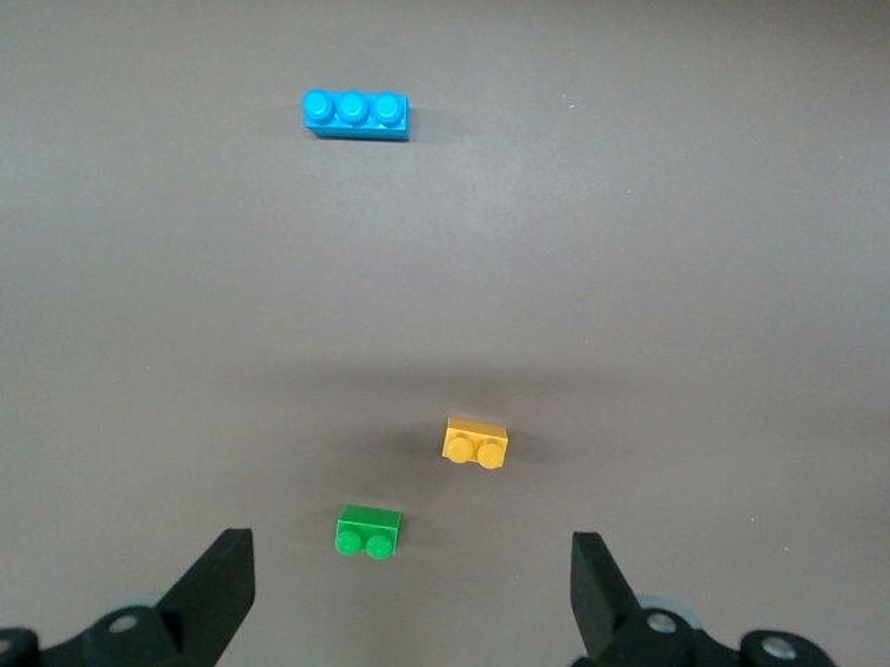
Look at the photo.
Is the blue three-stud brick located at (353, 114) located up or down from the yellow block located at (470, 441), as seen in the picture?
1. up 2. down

1. up

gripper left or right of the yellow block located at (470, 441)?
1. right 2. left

2. left

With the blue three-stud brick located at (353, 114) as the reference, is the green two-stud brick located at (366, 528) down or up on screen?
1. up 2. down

2. down

